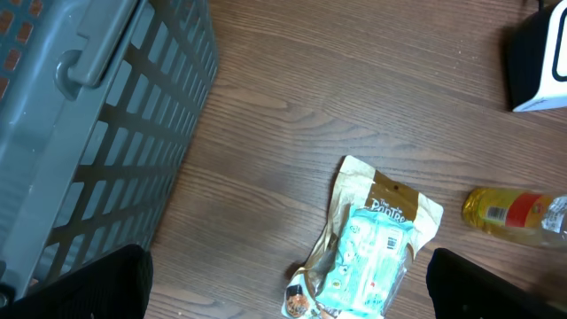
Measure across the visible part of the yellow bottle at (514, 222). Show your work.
True span ≈ 6.0 cm
Edge pixels: (513, 241), (518, 190)
Span in the image = √((518 - 513)² + (241 - 190)²) = 51 px
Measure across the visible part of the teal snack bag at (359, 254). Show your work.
True span ≈ 11.1 cm
Edge pixels: (320, 237), (404, 274)
Span in the image = √((404 - 320)² + (274 - 237)²) = 92 px
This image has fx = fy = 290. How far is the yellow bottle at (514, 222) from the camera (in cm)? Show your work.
Depth = focal length × true span / span in the image = 290 × 6.0 / 51 = 34.1 cm
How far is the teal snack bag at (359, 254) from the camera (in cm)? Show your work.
Depth = focal length × true span / span in the image = 290 × 11.1 / 92 = 35.0 cm
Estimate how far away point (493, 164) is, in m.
0.40
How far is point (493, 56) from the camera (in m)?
0.41
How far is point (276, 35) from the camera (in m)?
0.41
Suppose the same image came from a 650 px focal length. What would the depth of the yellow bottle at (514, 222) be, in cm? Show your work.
Depth = focal length × true span / span in the image = 650 × 6.0 / 51 = 76.5 cm
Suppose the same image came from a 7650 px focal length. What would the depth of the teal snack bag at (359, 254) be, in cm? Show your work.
Depth = focal length × true span / span in the image = 7650 × 11.1 / 92 = 923.0 cm
